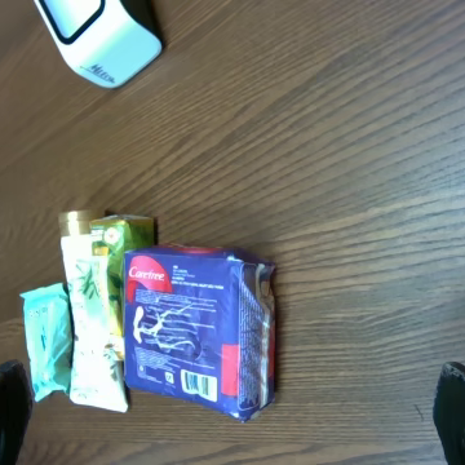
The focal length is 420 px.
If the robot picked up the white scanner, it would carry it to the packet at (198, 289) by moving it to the right in the frame.
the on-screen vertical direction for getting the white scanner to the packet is down
